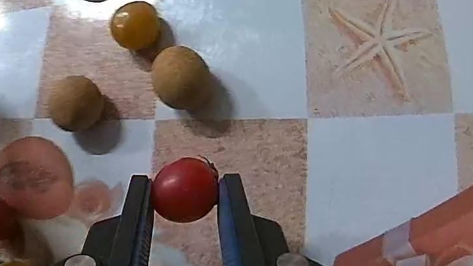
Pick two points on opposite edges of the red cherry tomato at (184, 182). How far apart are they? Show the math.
Physical span ≈ 1.9 cm
Endpoints: (184, 158), (184, 222)
Span in pixels = 222 - 158 = 64 px
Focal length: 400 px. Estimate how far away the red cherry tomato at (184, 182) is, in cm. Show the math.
Depth = focal length · physical span / span in pixels = 400 · 1.9 / 64 = 11.9 cm
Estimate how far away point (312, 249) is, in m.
0.145
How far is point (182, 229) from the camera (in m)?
0.161
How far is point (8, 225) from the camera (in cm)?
17.2
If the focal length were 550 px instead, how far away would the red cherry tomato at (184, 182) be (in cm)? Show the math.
Depth = focal length · physical span / span in pixels = 550 · 1.9 / 64 = 16.3 cm
